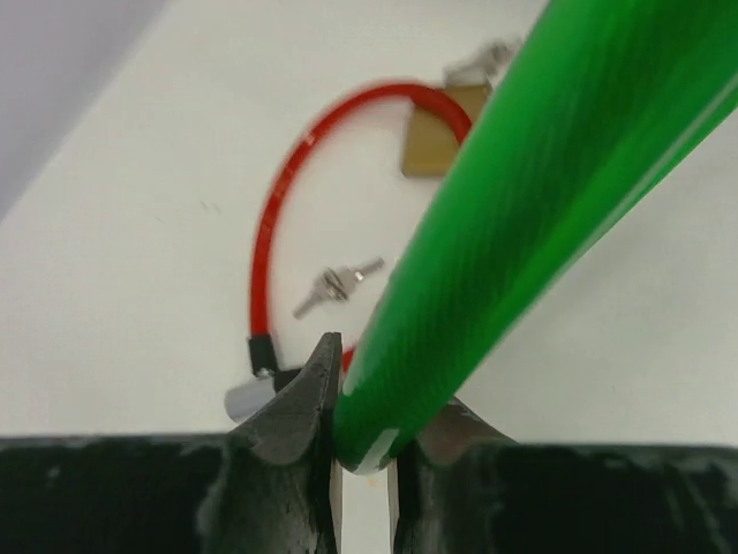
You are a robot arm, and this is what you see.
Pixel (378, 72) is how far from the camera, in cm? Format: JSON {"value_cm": 38.4}
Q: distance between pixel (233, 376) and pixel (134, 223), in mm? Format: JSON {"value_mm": 192}
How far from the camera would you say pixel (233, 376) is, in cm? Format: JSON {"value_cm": 35.3}
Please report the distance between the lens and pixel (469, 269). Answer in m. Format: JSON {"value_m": 0.061}
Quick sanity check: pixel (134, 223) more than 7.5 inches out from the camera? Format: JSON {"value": true}
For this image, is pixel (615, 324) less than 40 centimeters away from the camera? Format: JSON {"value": true}
